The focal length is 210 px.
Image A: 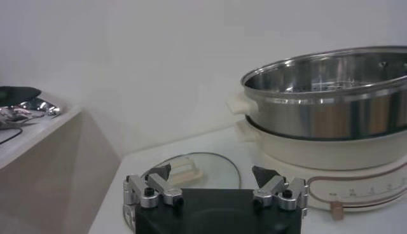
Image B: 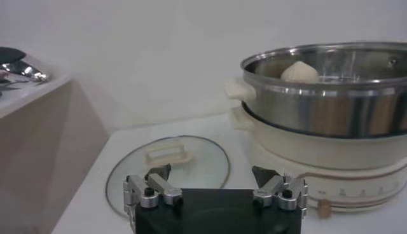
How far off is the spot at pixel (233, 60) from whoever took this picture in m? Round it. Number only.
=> 0.65
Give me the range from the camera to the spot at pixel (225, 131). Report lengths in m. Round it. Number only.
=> 0.61
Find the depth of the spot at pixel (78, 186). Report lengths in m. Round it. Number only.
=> 0.83
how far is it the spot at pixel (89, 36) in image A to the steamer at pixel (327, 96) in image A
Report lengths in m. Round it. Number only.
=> 0.64
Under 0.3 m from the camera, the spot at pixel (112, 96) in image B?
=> no
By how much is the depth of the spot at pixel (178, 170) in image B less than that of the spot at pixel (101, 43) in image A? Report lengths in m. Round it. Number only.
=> 0.13
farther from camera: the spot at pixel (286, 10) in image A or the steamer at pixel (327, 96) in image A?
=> spot at pixel (286, 10) in image A
